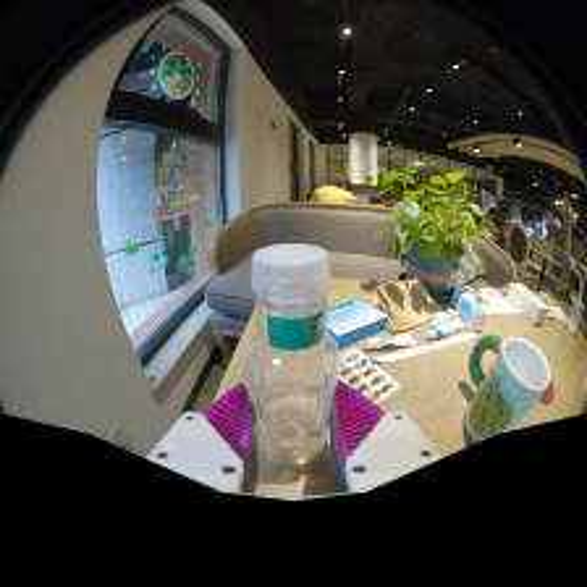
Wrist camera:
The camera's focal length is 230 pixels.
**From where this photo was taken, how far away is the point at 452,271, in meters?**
0.395 m

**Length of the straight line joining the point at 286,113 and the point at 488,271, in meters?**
3.313 m

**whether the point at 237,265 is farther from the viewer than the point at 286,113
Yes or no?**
no

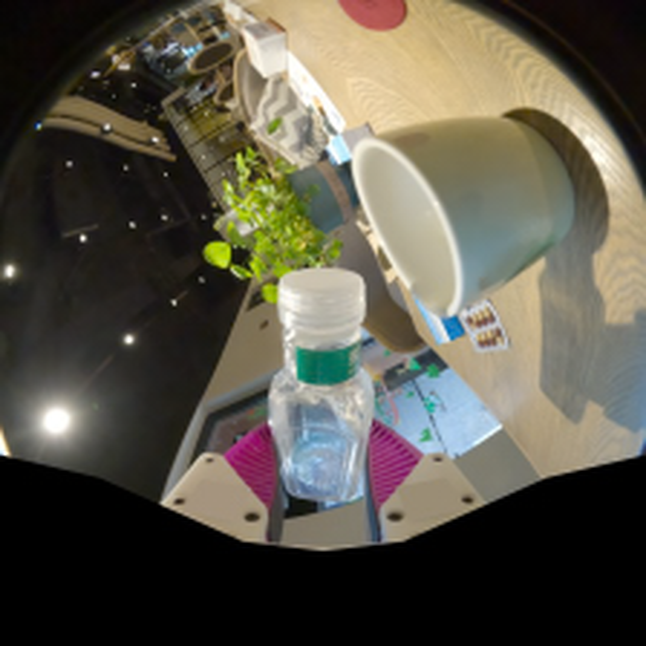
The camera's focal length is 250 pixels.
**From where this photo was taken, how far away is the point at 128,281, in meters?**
2.481 m

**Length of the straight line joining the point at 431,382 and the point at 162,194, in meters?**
5.281 m

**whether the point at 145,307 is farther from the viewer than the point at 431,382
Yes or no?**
yes

